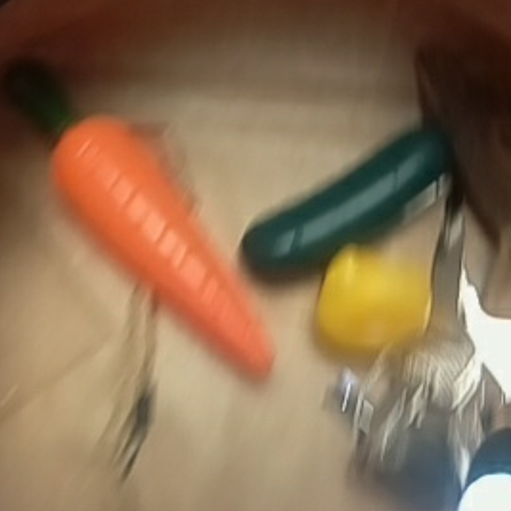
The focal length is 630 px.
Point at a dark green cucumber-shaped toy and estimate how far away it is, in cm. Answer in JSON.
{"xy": [355, 209], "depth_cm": 19.6}
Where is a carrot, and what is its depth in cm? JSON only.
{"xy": [108, 175], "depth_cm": 20.1}
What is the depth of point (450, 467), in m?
0.184
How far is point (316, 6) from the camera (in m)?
0.218
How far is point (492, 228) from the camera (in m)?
0.198
